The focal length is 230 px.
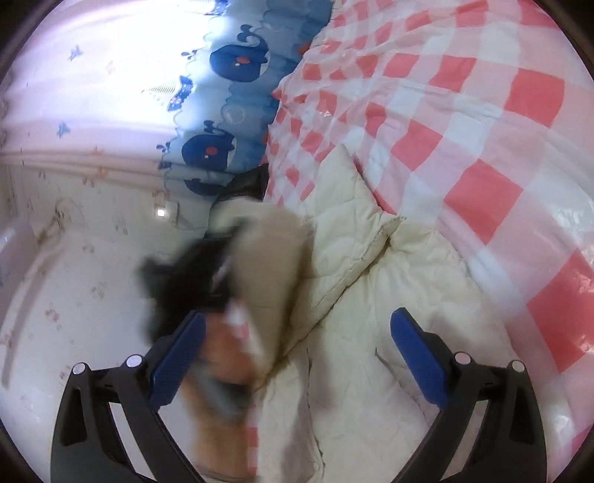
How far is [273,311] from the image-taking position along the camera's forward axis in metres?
0.306

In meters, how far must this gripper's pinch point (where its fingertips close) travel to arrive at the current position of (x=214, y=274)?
0.107

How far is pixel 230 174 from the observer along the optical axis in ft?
2.829

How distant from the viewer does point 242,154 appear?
0.842m

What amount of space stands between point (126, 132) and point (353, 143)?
2.892 feet

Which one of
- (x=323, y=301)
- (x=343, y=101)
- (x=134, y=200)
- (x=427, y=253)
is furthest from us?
(x=134, y=200)

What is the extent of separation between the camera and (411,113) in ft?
0.751

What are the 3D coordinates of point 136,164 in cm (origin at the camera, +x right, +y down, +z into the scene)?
(-66.3, -34.7, 72.6)

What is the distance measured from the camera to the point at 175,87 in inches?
23.16

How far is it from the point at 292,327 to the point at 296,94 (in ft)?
1.835

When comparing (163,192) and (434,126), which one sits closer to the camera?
(434,126)

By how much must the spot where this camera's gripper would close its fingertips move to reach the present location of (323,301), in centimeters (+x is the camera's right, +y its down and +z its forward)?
(3.4, 3.3, 16.3)

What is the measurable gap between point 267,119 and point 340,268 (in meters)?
0.716

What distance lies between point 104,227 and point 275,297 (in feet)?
4.111

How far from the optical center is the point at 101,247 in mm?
941

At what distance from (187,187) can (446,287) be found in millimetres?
971

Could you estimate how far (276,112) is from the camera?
0.743 meters

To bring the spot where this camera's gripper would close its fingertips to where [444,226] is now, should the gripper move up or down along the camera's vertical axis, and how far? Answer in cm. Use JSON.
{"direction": "up", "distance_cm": 5.8}

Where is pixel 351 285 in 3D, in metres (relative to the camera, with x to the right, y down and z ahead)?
(0.065, 0.044, 0.264)

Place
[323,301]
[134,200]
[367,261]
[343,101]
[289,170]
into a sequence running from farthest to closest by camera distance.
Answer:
[134,200] > [289,170] > [343,101] > [323,301] > [367,261]

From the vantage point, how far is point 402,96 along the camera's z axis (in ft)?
0.789

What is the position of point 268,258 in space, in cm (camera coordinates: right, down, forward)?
(-3.5, 1.3, 28.7)

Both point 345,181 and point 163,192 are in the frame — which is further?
point 163,192

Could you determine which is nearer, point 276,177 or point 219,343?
point 219,343

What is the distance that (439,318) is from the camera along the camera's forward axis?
14.9 cm

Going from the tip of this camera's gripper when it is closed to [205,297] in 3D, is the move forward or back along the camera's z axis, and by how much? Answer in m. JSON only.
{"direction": "forward", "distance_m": 0.068}

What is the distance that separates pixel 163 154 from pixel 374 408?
98.1cm
